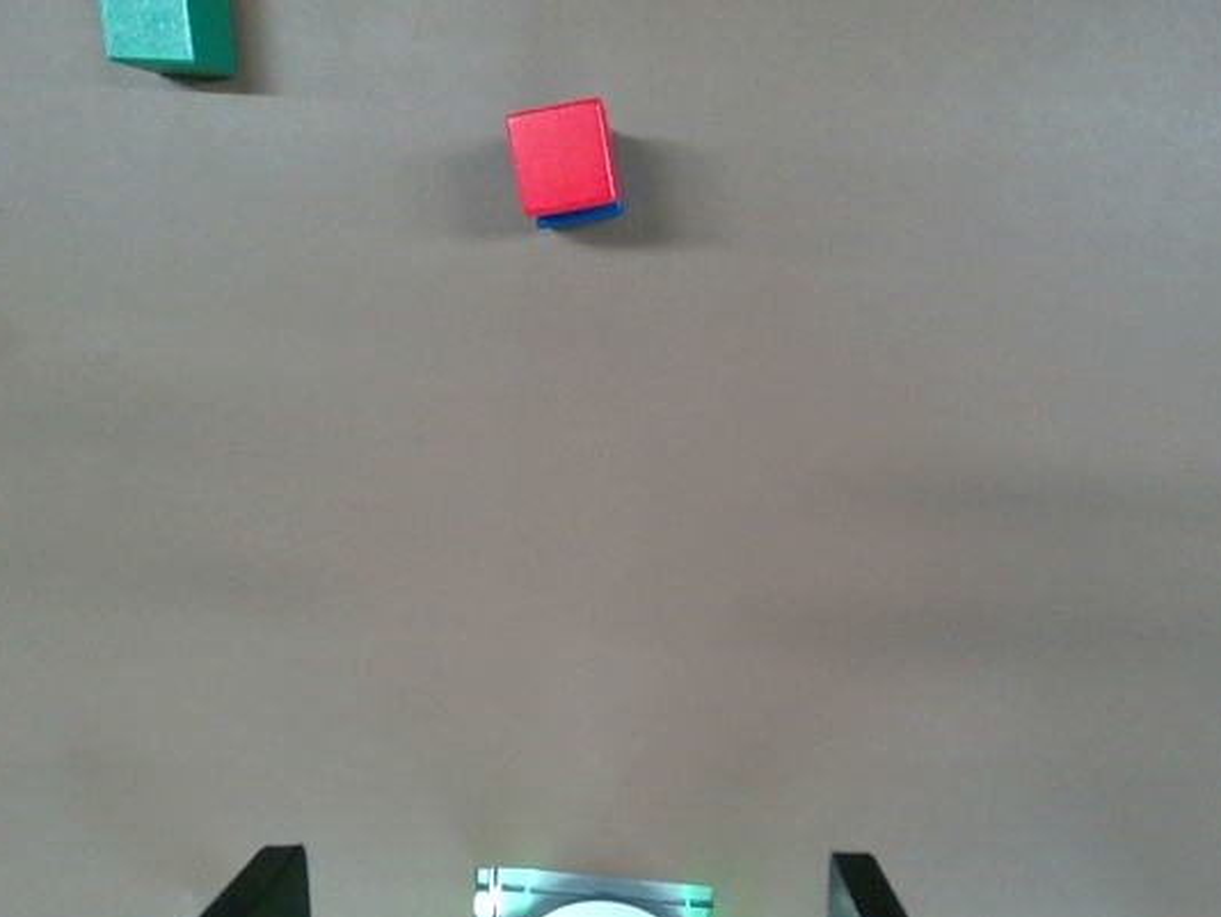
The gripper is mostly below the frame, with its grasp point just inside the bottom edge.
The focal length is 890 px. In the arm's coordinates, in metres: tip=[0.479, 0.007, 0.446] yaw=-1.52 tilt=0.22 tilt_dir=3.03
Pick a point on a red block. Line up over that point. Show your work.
Red block: at (563, 154)
Spot straight below the gripper: (638, 418)
Offset right in the picture ≈ -0.035 m
Offset up in the picture ≈ 0.155 m
Picture right, in the arm's axes = (cos(yaw), sin(yaw)) = (cos(-1.52), sin(-1.52)) = (0.051, -0.999)
Picture up, in the arm's axes = (-sin(yaw), cos(yaw)) = (0.999, 0.051)
Move = offset right × picture right + offset up × picture up = -0.035 × (0.051, -0.999) + 0.155 × (0.999, 0.051) = (0.153, 0.043) m
New position = tip + move = (0.479, 0.007) + (0.153, 0.043) = (0.632, 0.050) m
Distance to move = √(0.153² + 0.043²) = 0.159 m
Lined up to begin with (within 0.02 m)? 0.159 ≥ 0.02, so no
